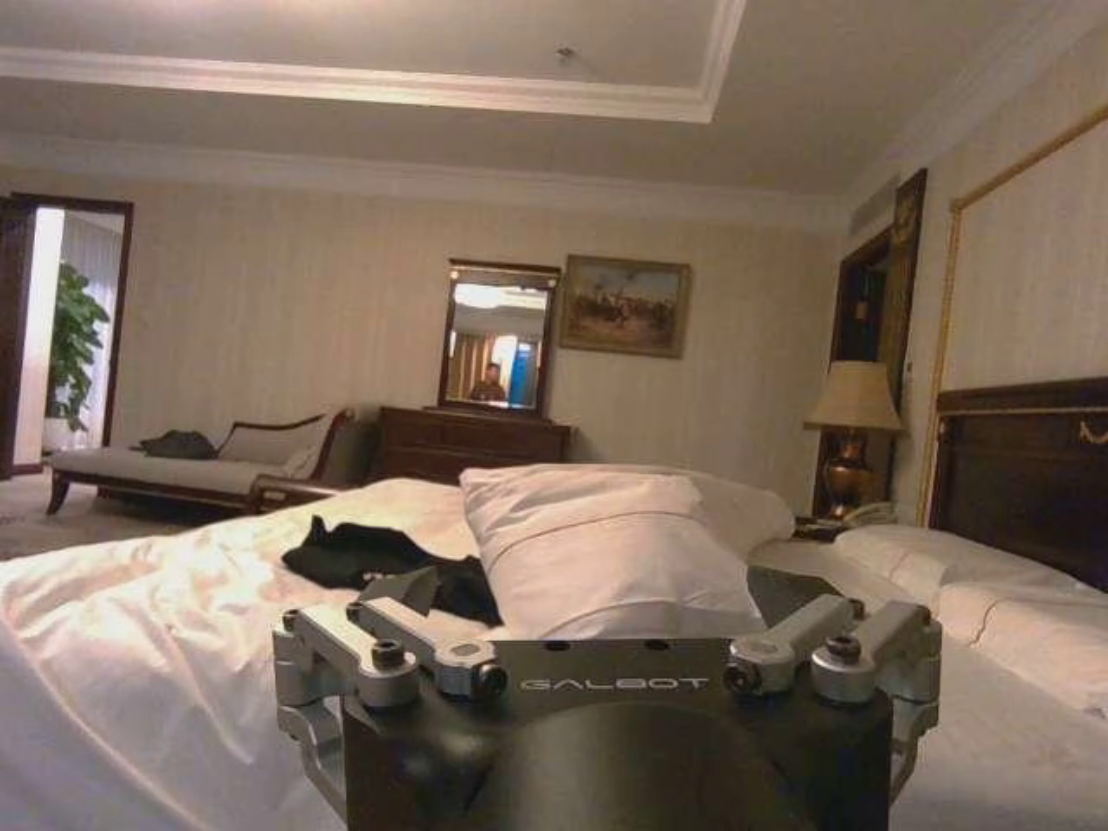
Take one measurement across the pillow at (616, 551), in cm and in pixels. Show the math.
True size ~ 39.3 cm
Edges: (481, 553), (728, 550)
Apparent size = sqrt((728 - 481)**2 + (553 - 550)**2) = 247 px
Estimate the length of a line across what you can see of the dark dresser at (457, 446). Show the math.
True size ~ 108.1 cm
Edges: (381, 442), (566, 454)
Apparent size = sqrt((566 - 381)**2 + (454 - 442)**2) = 185 px
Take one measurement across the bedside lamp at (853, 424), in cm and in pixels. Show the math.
True size ~ 53.6 cm
Edges: (836, 361), (868, 480)
Apparent size = sqrt((868 - 836)**2 + (480 - 361)**2) = 123 px
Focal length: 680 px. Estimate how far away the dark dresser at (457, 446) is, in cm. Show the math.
Distance from the camera = focal length * true size / apparent size = 680 * 108.1 / 185 = 397.3 cm
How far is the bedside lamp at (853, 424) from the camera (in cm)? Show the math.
Distance from the camera = focal length * true size / apparent size = 680 * 53.6 / 123 = 296.3 cm
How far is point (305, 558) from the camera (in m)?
1.175
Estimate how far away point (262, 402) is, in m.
4.503
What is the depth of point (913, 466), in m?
2.839
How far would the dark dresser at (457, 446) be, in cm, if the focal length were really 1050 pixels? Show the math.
Distance from the camera = focal length * true size / apparent size = 1050 * 108.1 / 185 = 613.5 cm
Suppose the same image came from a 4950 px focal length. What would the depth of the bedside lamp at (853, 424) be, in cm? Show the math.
Distance from the camera = focal length * true size / apparent size = 4950 * 53.6 / 123 = 2157.1 cm
